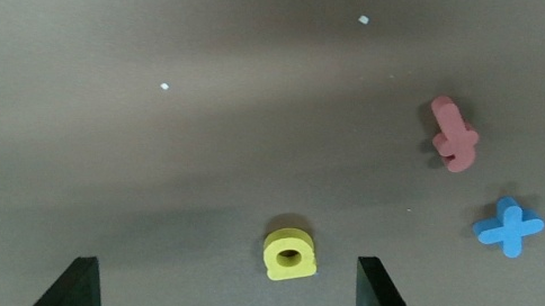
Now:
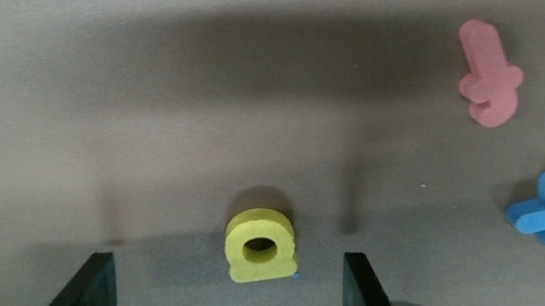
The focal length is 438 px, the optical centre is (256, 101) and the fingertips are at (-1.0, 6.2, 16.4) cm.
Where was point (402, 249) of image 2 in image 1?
[395, 253]
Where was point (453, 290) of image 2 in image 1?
[435, 283]
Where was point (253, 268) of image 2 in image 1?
[284, 270]
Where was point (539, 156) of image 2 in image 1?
[496, 188]
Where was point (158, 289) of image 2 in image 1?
[215, 283]
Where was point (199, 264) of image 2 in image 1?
[245, 266]
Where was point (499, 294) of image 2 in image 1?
[470, 285]
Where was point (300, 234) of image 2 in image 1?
[318, 245]
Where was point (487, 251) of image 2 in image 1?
[458, 255]
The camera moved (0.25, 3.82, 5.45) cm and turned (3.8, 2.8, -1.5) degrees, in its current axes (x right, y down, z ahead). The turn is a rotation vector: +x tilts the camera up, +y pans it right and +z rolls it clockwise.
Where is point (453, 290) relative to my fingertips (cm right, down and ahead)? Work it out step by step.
Match in image 1: (435, 283)
Lens distortion: small
Corrected for the turn = (435, 283) rotated by (-3.8, -2.8, 1.5) degrees = (410, 319)
Parallax in x = 410 - 453 = -43 px
Pixels from centre = 410 - 256 = 154 px
Depth = (focal length * move right - pixels from centre * move ahead) / parallax = (438 * 0.25 - 154 * 5.45) / (-43) = (109.5 - 839.3) / (-43) = -729.8 / (-43) = 17.0 cm
Right of the camera = (x - centre x) * depth / focal length = (453 - 256) * 17.0 / 438 = 7.6 cm
Down from the camera = (y - centre y) * depth / focal length = (290 - 101) * 17.0 / 438 = 7.3 cm
From the fingertips = (right, down, depth) - fingertips = (7.6, 7.3, 17.0) - (-1.0, 6.2, 16.4) = (8.6, 1.1, 0.6) cm
If I closed now, would that point be between the fingertips? no
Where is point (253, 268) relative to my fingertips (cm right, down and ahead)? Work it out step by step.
Match in image 1: (284, 270)
Lens distortion: small
Corrected for the turn = (284, 270) rotated by (-3.8, -2.8, 1.5) degrees = (258, 304)
Parallax in y = 304 - 268 = 36 px
Pixels from centre = 304 - 101 = 203 px
Depth = (focal length * move down - pixels from centre * move ahead) / parallax = (438 * 3.82 - 203 * 5.45) / 36 = (1673.16 - 1106.35) / 36 = 566.81 / 36 = 15.7 cm
Right of the camera = (x - centre x) * depth / focal length = (253 - 256) * 15.7 / 438 = -0.1 cm
Down from the camera = (y - centre y) * depth / focal length = (268 - 101) * 15.7 / 438 = 6.0 cm
From the fingertips = (right, down, depth) - fingertips = (-0.1, 6.0, 15.7) - (-1.0, 6.2, 16.4) = (0.9, -0.2, -0.7) cm
If I closed now, would that point be between the fingertips? yes
